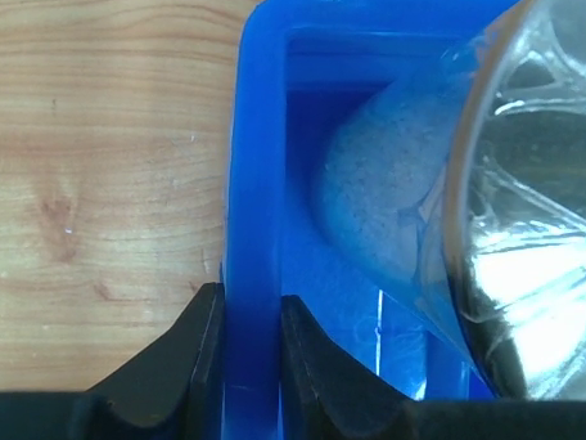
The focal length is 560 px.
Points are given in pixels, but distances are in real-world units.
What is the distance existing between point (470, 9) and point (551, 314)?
0.245 feet

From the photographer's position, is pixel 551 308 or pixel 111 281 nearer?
pixel 551 308

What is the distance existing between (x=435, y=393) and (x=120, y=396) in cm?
15.5

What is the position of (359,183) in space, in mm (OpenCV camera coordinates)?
(17, -10, 150)

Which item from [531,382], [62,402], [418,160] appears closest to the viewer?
[62,402]

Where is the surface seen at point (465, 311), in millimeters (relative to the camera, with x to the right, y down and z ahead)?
(29, 15, 94)

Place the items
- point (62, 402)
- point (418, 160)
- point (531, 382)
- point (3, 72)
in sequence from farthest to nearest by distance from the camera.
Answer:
point (3, 72)
point (418, 160)
point (531, 382)
point (62, 402)

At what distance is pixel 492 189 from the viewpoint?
0.096 m

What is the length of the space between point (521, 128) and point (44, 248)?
176 mm

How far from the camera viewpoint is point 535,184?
0.096 meters

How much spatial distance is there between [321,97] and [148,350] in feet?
0.357

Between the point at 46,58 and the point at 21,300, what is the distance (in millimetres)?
93

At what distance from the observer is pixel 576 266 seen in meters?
0.095

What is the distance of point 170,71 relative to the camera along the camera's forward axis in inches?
7.98

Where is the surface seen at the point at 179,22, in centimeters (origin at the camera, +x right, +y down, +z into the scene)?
(-4.1, -7.2, 20.0)

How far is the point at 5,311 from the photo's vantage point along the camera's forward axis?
0.209 metres

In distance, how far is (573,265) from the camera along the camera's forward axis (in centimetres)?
9.5

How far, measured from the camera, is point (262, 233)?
12.6cm

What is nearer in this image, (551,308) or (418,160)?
(551,308)

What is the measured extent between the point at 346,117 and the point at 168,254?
8.6 cm

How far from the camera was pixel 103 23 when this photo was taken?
0.198 metres

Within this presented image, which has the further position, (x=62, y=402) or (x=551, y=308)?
(x=551, y=308)

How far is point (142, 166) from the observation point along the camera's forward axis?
0.678 ft
